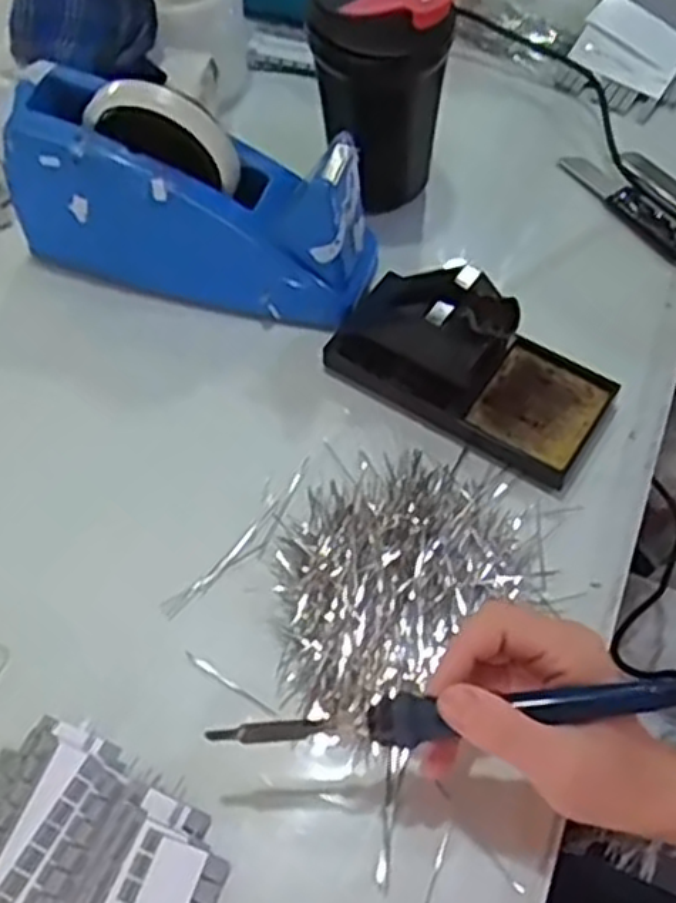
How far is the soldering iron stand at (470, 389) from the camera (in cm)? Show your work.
Edges: (358, 300), (598, 429)
Real span ≈ 15.4 cm
Span in pixels = √((598 − 358)² + (429 − 300)²) = 272 px
Focal length ≈ 940 px
Distance = focal length × real span / span in pixels = 940 × 15.4 / 272 = 53.2 cm
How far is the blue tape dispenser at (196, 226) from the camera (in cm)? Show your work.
Edges: (1, 157), (379, 247)
Real span ≈ 23.0 cm
Span in pixels = √((379 − 1)² + (247 − 157)²) = 389 px
Distance = focal length × real span / span in pixels = 940 × 23.0 / 389 = 55.6 cm
